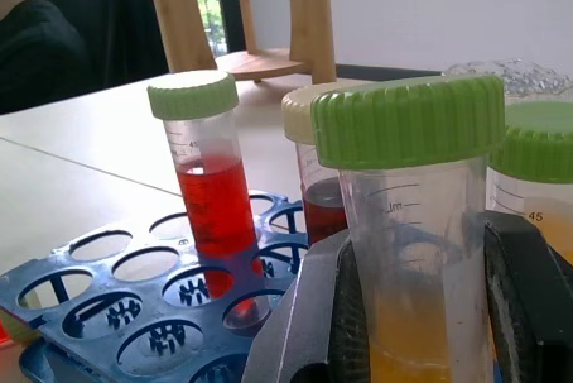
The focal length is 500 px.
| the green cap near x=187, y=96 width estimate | 0.032 m |
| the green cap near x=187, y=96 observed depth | 0.182 m |
